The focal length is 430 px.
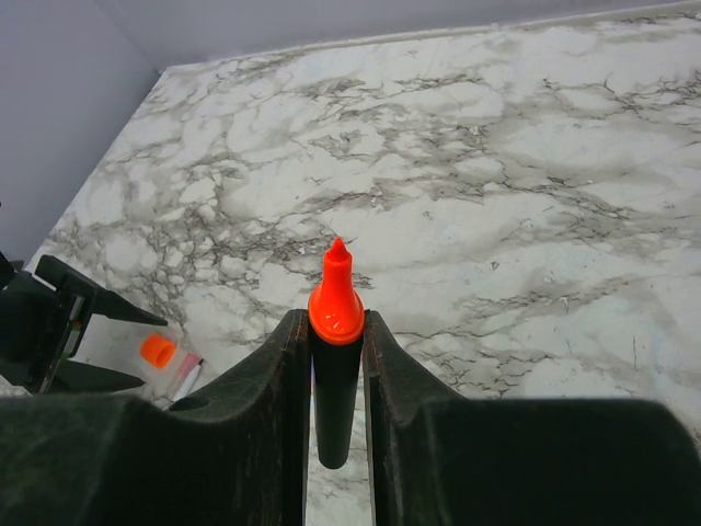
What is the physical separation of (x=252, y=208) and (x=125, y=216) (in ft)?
0.721

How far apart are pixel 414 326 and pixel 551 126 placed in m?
0.222

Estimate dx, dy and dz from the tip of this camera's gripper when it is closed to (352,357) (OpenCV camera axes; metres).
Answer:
(0.005, 0.008, -0.020)

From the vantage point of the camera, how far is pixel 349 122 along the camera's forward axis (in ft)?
1.630

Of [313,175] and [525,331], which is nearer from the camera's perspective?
[525,331]

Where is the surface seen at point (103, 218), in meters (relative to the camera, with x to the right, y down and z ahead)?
(-0.356, -0.067, 0.605)

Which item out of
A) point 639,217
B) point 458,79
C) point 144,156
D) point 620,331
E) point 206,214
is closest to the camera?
point 620,331

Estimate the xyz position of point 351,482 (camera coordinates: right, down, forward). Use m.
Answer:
(-0.002, 0.156, 0.308)

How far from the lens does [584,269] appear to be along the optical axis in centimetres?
31.5

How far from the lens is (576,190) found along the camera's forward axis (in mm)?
347

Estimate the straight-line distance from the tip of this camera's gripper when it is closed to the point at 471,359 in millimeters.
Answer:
197

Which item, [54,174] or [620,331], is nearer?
[620,331]

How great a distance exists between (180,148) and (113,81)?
0.265 meters

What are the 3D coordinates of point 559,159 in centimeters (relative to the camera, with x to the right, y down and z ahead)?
(17.7, -9.2, 36.7)

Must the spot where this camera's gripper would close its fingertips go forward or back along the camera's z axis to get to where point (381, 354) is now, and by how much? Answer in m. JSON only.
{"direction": "back", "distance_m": 0.049}

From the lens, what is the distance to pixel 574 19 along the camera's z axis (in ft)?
1.440

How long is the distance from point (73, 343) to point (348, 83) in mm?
409

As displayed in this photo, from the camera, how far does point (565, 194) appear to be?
0.350 meters

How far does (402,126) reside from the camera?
0.460 meters

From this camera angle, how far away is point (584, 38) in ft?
1.380

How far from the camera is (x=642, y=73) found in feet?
1.232

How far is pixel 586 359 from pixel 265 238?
1.043 feet

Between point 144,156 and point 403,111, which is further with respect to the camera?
point 144,156

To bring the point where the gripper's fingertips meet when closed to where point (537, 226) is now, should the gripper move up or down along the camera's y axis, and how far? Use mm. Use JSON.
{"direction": "up", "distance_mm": 52}

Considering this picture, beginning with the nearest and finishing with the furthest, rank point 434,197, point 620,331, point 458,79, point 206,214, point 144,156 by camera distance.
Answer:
point 620,331 → point 434,197 → point 458,79 → point 206,214 → point 144,156

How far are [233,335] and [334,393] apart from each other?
29.6 centimetres

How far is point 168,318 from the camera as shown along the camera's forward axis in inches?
18.05
